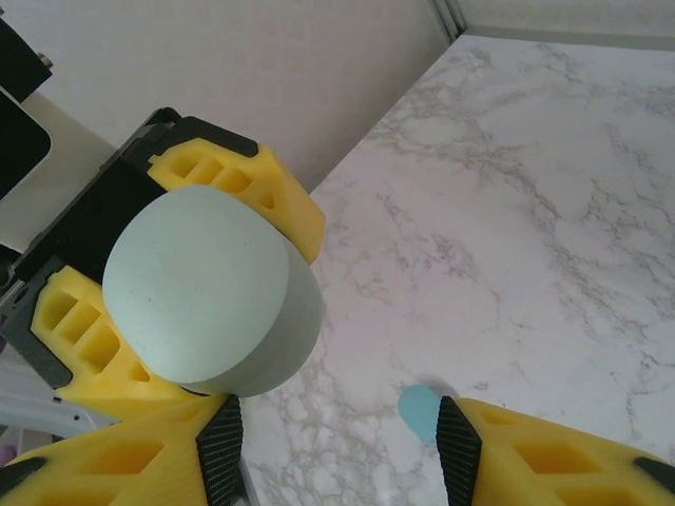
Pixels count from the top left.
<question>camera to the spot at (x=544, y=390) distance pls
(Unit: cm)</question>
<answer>36.3 centimeters.</answer>
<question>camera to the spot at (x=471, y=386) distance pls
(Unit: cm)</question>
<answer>40.2 centimeters.</answer>
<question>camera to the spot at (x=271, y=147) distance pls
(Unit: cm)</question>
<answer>73.6 centimeters.</answer>
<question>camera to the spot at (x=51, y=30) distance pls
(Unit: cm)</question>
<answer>51.4 centimeters.</answer>
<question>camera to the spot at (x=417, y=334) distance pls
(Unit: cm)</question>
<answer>46.8 centimeters.</answer>
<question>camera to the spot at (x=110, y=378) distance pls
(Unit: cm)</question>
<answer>11.2 centimeters.</answer>
